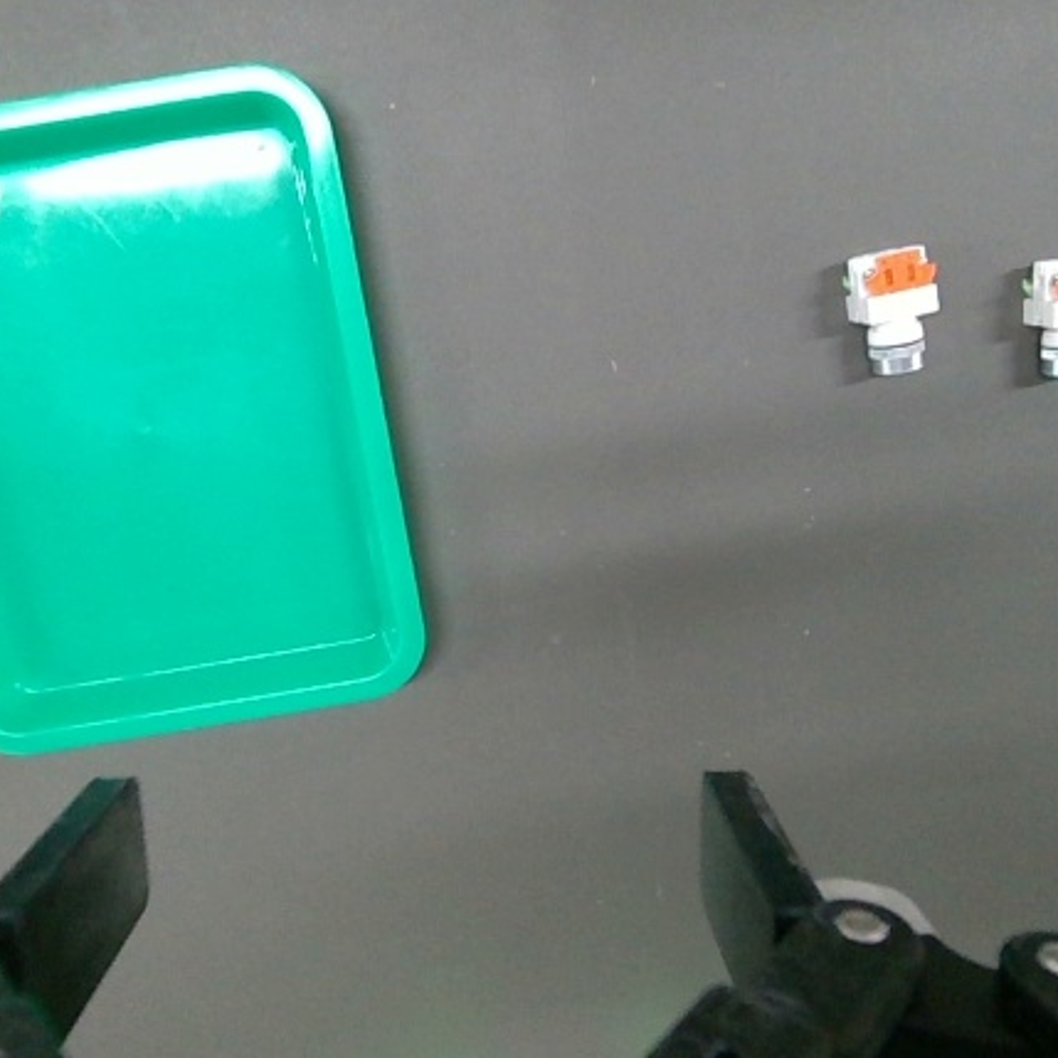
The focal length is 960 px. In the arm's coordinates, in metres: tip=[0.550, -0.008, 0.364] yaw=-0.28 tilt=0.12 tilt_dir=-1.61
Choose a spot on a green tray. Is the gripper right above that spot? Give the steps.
Green tray: at (92, 294)
Spot straight below the gripper: (447, 453)
Error right in the picture: about -0.183 m
Error up in the picture: about 0.090 m
Picture right, in the arm's axes = (cos(yaw), sin(yaw)) = (cos(-0.28), sin(-0.28)) = (0.961, -0.276)
Picture up, in the arm's axes = (-sin(yaw), cos(yaw)) = (0.276, 0.961)
Move = error right * picture right + error up * picture up = -0.183 * (0.961, -0.276) + 0.090 * (0.276, 0.961) = (-0.151, 0.137) m
Goal = tip + move = (0.550, -0.008) + (-0.151, 0.137) = (0.399, 0.129) m
Distance to move = sqrt((-0.151)^2 + 0.137^2) = 0.204 m
Lined up (within 0.02 m)? 0.204 >= 0.02, so no
